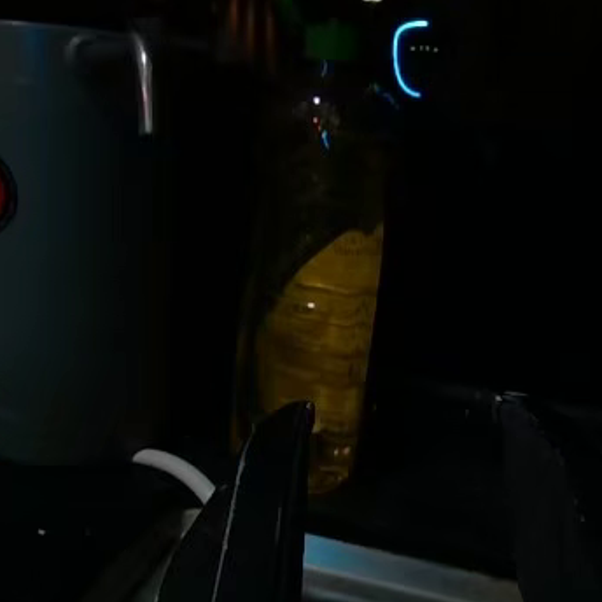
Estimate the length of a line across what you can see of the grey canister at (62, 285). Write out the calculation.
Actual size ~ 23.2 cm
Edges: (40, 26), (77, 462)
Size in pixels = sqrt((77 - 40)**2 + (462 - 26)**2) = 438 px
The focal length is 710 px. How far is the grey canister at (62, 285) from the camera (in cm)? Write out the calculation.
Distance from the camera = focal length * actual size / size in pixels = 710 * 23.2 / 438 = 37.6 cm
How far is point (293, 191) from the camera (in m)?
0.39
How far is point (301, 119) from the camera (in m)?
0.38
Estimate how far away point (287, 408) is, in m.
0.10
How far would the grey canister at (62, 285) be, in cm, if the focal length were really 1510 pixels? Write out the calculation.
Distance from the camera = focal length * actual size / size in pixels = 1510 * 23.2 / 438 = 80.0 cm
